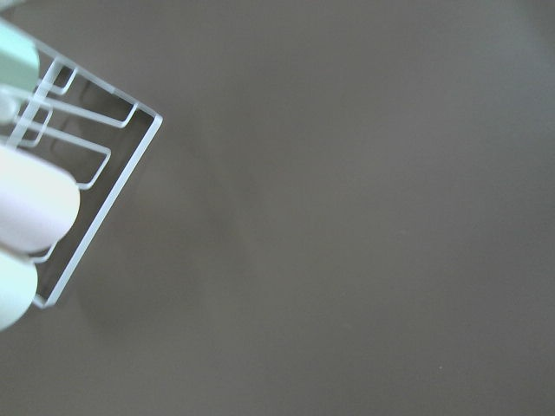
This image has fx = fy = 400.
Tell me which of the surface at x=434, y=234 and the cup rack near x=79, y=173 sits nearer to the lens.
the surface at x=434, y=234

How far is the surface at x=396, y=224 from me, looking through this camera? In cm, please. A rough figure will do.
approximately 40 cm

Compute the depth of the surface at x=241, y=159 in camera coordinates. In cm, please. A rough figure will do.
approximately 43 cm

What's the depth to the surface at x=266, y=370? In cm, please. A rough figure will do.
approximately 40 cm

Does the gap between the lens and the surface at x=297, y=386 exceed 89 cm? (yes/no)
no

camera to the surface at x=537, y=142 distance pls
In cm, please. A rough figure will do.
approximately 38 cm

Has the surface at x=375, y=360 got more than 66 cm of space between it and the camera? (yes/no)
no

